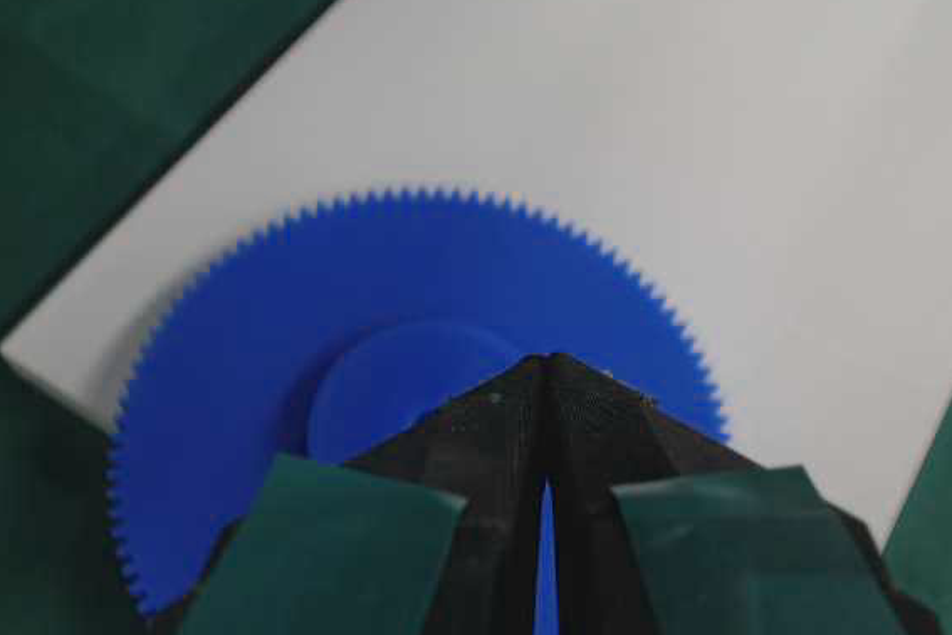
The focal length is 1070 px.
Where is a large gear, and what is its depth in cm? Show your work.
Position in the image: (417, 286)
Edge pixels: (115, 445), (647, 284)
Span in the image = √((647 - 115)² + (445 - 284)²) = 556 px
Real span ≈ 14.0 cm
Depth = focal length × real span / span in the image = 1070 × 14.0 / 556 = 26.9 cm
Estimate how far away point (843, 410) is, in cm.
30.4
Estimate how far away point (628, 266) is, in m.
0.289
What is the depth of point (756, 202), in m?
0.330
